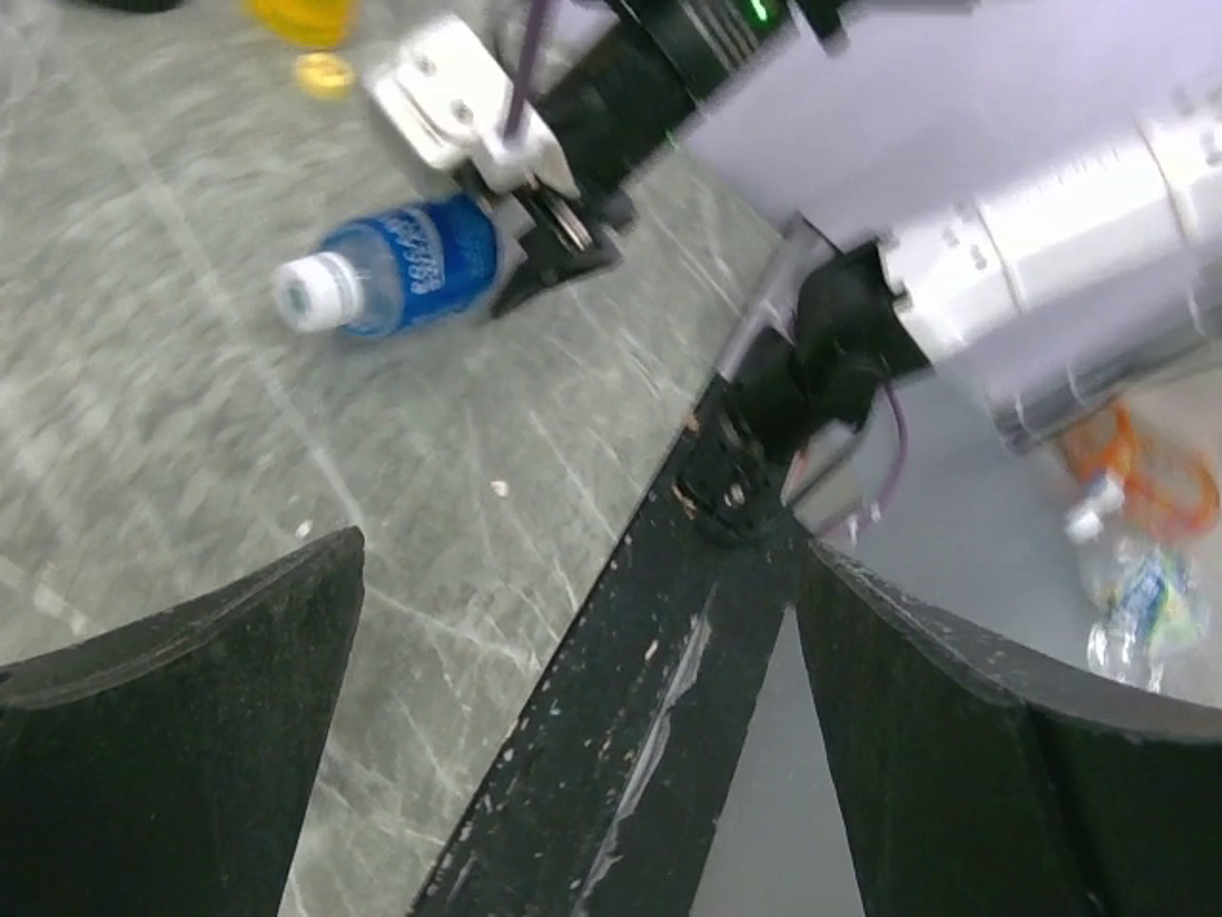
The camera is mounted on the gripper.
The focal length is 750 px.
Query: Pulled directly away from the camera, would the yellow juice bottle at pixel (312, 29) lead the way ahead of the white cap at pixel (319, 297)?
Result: yes
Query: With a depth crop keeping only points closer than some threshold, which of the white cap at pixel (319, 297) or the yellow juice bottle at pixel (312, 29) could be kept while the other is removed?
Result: the white cap
